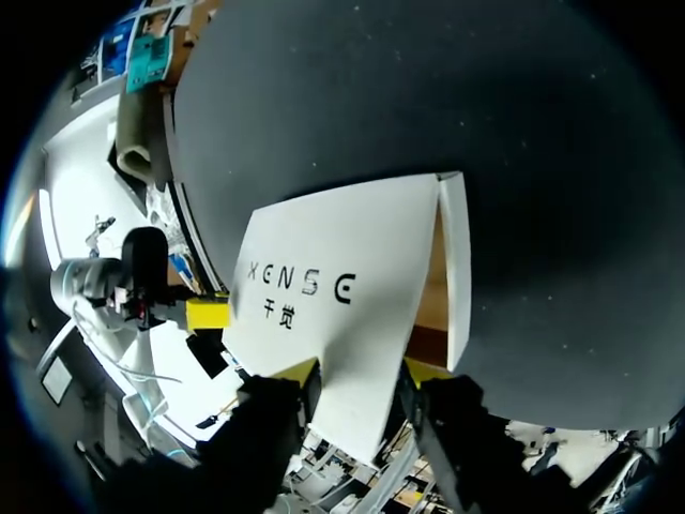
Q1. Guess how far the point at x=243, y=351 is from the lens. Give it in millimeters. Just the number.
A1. 181

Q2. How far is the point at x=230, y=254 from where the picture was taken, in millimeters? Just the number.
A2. 450

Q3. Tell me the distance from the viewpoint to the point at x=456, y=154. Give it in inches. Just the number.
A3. 4.6

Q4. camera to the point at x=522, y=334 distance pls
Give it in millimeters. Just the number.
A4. 140

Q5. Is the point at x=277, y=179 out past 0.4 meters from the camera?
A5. No

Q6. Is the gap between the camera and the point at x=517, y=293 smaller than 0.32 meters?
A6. Yes

